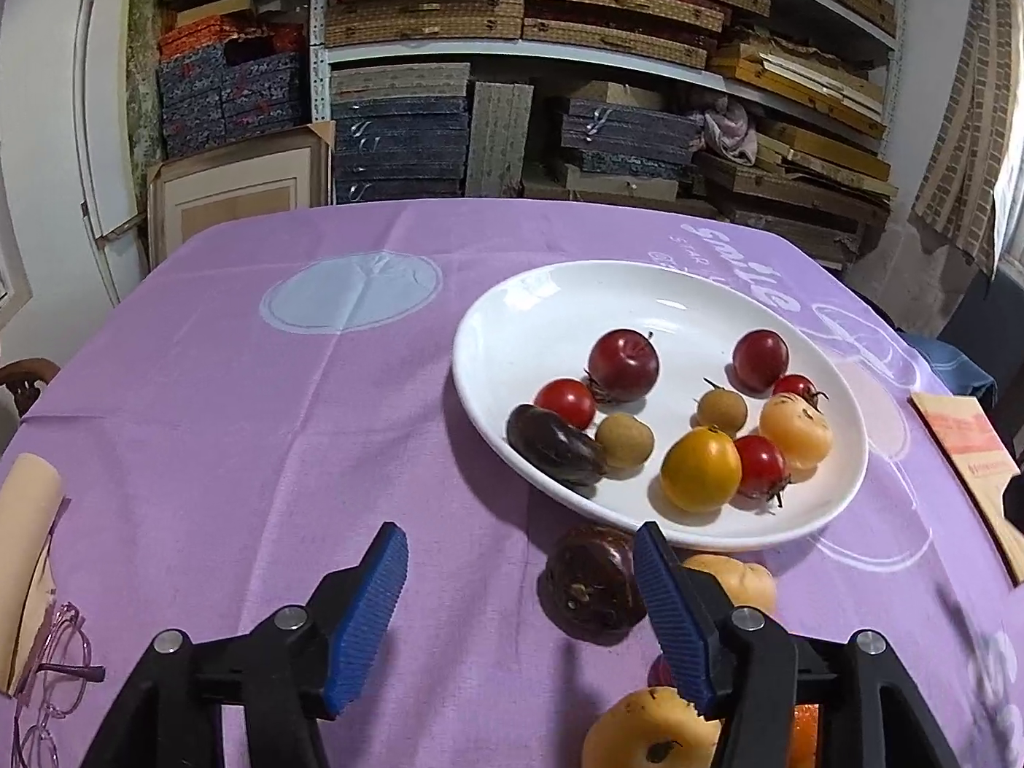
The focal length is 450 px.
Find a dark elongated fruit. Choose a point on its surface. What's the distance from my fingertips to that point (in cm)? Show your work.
Where the fingertips would meet: at (521, 532), depth: about 13.1 cm
Dark elongated fruit: at (556, 444), depth: about 18.0 cm
Ahead = object depth - fingertip depth = 18.0 - 13.1 = 4.9 cm
Right of the fingertips: about 1.4 cm
Down from the fingertips: about -2.3 cm
Distance = sqrt(ahead^2 + right^2 + down^2) = sqrt(4.9^2 + 1.4^2 + (-2.3)^2) = 5.6 cm
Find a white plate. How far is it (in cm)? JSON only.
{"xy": [556, 304], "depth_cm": 31.3}
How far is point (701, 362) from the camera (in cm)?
29.9
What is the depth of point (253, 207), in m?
1.006
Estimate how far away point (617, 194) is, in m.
1.195
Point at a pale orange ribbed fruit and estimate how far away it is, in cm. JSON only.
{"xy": [797, 429], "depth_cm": 20.5}
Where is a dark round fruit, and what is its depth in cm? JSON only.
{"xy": [588, 583], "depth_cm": 15.0}
